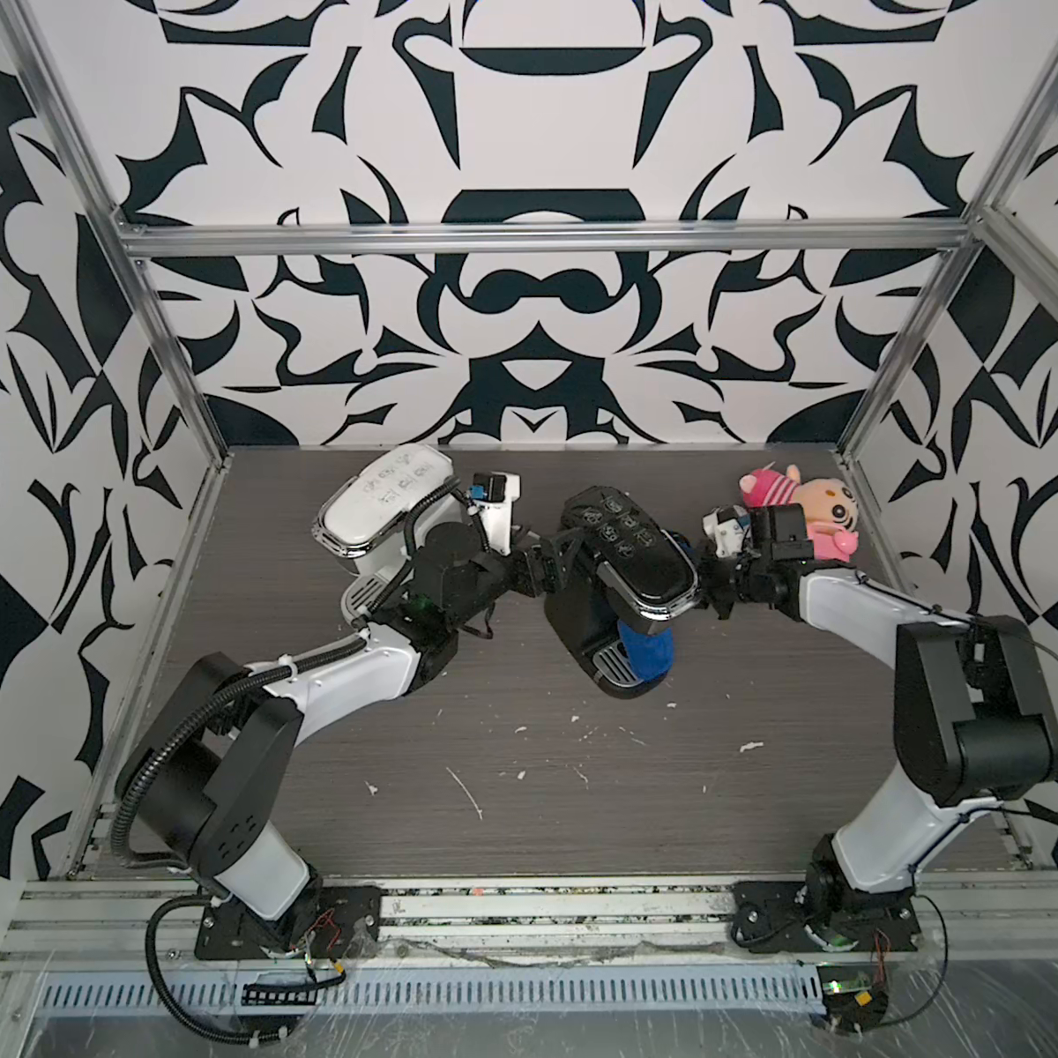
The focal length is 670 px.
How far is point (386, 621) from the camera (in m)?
0.666
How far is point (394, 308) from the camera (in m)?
1.044
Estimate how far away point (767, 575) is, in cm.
74.0
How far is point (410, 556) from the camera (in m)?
0.657
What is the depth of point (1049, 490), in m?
0.825
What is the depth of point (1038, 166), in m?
0.844
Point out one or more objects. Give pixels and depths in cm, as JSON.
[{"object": "aluminium cage frame", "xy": [1036, 254], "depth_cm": 82.4}]
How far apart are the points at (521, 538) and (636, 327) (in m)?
0.445
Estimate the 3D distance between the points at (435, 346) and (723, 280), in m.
0.460
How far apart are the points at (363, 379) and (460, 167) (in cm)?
39.8
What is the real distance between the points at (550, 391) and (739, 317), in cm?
32.6
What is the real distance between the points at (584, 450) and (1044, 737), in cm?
86.4
